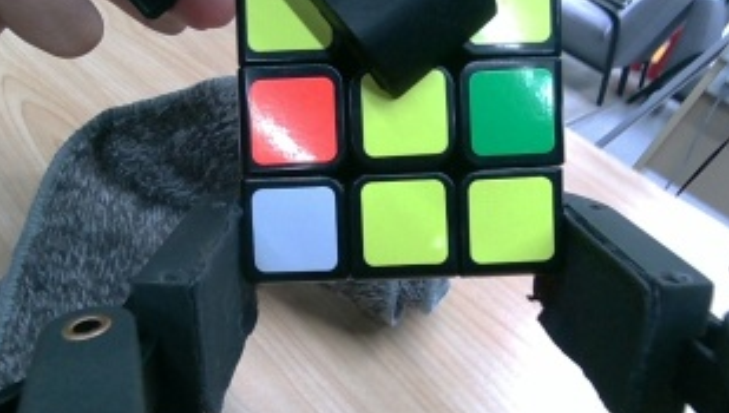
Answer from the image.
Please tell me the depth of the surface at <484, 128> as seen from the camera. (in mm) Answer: Depth: 87 millimetres.
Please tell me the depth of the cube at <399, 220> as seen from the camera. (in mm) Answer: Depth: 89 millimetres.
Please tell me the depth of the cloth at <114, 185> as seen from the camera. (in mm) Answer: Depth: 235 millimetres.
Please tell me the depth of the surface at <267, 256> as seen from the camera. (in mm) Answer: Depth: 88 millimetres.
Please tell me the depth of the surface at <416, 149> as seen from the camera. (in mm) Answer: Depth: 87 millimetres.
